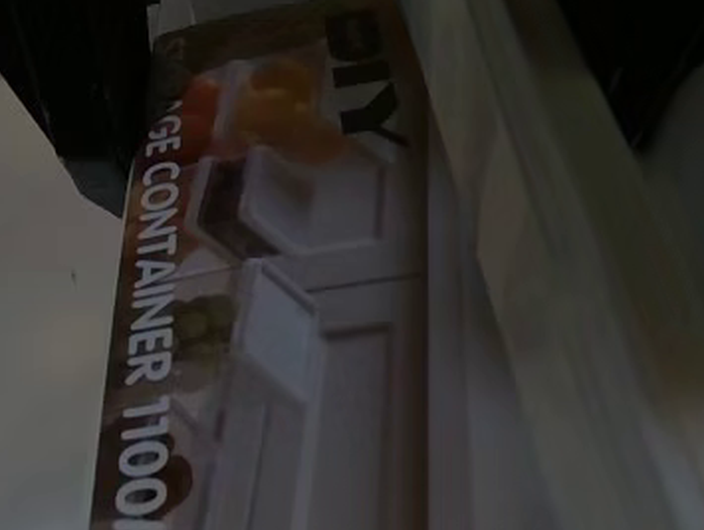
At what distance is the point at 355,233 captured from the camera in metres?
0.089

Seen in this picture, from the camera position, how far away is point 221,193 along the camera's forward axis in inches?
3.51

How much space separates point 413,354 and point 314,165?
0.081ft

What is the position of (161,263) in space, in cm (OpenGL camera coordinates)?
(-2.0, 0.0, -8.4)

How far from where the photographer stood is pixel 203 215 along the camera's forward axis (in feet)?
0.287

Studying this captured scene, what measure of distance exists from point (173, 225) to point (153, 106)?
18mm

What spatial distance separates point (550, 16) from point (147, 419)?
0.189 feet

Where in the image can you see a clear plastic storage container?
[423, 409]

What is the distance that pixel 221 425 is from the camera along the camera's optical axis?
3.00 inches

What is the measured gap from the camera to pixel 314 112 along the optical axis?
0.096 metres

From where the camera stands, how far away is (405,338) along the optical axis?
0.277 feet

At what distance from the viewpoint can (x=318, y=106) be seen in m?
0.097

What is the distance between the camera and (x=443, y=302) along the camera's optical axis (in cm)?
8.8

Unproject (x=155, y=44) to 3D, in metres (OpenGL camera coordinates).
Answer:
(-0.025, 0.028, -0.102)

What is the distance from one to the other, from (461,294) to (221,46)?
0.044 metres
